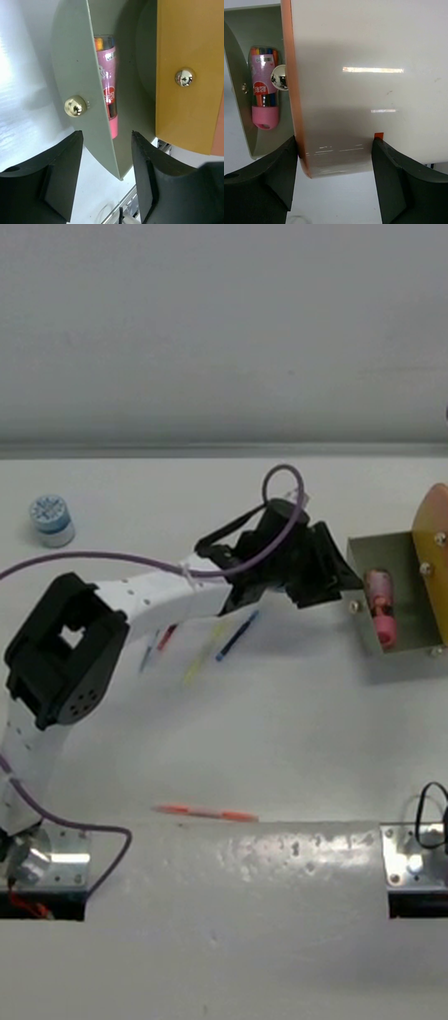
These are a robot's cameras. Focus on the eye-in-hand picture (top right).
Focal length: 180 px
TCP approach offset of the cream drum @ 373,70 = 1.1 cm
hand lateral shift for the cream drum @ 373,70 = right 2.4 cm
